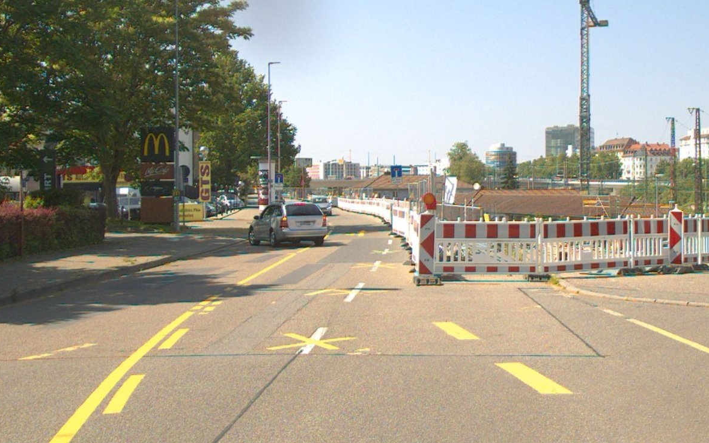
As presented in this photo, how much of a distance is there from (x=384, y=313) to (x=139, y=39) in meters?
33.1

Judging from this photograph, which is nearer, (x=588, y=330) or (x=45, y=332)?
(x=588, y=330)

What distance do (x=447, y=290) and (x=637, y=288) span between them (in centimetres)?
305

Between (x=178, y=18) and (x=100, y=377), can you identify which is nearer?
(x=100, y=377)

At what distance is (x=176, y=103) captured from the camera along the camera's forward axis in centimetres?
4380

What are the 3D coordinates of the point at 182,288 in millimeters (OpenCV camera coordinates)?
(-2953, 1103, 17215)

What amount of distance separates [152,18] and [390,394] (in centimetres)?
3662

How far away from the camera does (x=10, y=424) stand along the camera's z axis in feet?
22.4

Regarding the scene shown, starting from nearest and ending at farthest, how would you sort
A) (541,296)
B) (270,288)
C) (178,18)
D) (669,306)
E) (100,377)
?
(100,377)
(669,306)
(541,296)
(270,288)
(178,18)

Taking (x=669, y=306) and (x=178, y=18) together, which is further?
(x=178, y=18)

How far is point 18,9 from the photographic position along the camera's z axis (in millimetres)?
30171

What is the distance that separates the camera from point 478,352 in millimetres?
9402

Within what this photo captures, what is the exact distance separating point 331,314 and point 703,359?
526 centimetres

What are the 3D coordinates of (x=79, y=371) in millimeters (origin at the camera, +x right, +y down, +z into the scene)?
(-2426, 1260, 8917)

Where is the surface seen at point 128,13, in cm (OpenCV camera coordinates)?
(-825, -730, 3640)

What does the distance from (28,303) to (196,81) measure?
29.8 m

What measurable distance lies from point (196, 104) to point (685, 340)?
40475 mm

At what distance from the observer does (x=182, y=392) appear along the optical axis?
7.65m

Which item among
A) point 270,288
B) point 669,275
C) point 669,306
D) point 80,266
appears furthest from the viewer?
point 80,266

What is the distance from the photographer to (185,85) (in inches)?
1933

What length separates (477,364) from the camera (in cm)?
866

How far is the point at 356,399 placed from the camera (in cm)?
727

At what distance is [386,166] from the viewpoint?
5127 centimetres
